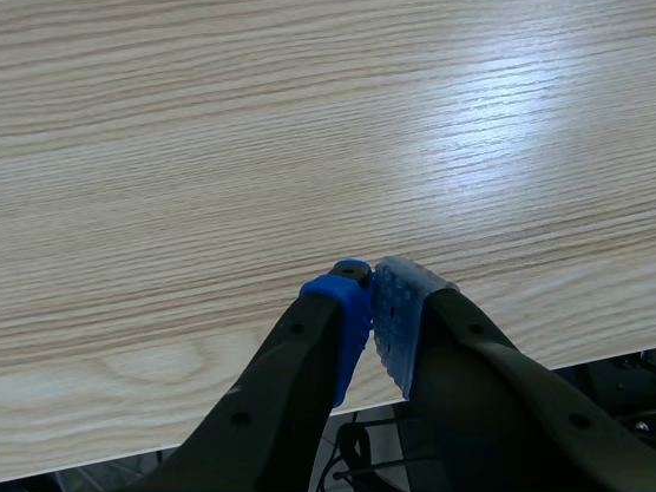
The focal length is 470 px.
From where this photo was taken, how far away is the table near (250, 144) (inches)? No need to be exact. Format: JSON

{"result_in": 7}

Tell me the distance between the camera and the surface at (39, 413). (in inches) No need to be exact. Format: JSON

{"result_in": 6}

What is the direct line distance between the table near (250, 144) and the surface at (39, 413) (inches)? No need to be exact. Format: JSON

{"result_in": 5}

For this image, is the camera closer to the surface at (374, 478) or not, when compared with the surface at (552, 395)? Format: JSON

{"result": false}

What distance separates the surface at (552, 395) from the surface at (374, 478) (inches)? No need to be exact. Format: JSON

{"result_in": 14}

please estimate depth for the surface at (80, 328)
(in inches) No need to be exact. Format: JSON

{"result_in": 7}

i need the depth for the surface at (555, 249)
(in inches) No need to be exact. Format: JSON

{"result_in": 7}

distance from the surface at (555, 249) to the surface at (80, 328) (inches)? No need to be exact. Format: JSON

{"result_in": 7}

